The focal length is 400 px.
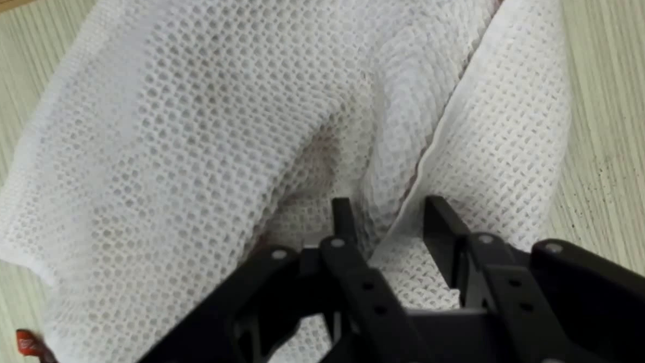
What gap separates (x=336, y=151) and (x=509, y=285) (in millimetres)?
99

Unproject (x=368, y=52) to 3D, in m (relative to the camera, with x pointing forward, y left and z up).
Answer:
(0.176, -0.020, 0.057)

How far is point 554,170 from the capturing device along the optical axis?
0.168 m

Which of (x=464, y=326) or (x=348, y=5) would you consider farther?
(x=348, y=5)

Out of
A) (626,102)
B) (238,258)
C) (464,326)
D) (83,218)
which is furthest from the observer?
(626,102)

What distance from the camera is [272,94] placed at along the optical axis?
0.562 ft

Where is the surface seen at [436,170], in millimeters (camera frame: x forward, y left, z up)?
(166, -47, 5)

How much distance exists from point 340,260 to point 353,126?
0.080m

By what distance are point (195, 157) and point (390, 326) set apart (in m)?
0.109

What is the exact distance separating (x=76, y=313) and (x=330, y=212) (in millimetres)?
117

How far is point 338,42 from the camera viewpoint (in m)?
0.178

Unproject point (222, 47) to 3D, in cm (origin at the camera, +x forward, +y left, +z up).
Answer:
(16.7, 4.2, 5.6)

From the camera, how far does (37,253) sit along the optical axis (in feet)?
0.673

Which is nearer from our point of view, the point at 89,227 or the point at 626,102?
the point at 89,227

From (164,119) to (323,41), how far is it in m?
0.077

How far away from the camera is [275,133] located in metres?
0.165

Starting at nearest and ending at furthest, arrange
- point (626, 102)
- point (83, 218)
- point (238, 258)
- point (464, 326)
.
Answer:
point (464, 326), point (238, 258), point (83, 218), point (626, 102)

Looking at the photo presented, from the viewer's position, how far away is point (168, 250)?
159 millimetres

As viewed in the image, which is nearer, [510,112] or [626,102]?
[510,112]

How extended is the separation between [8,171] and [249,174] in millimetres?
159

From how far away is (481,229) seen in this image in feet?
0.547

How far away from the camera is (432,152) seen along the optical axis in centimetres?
16.3

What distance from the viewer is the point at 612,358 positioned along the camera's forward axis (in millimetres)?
103
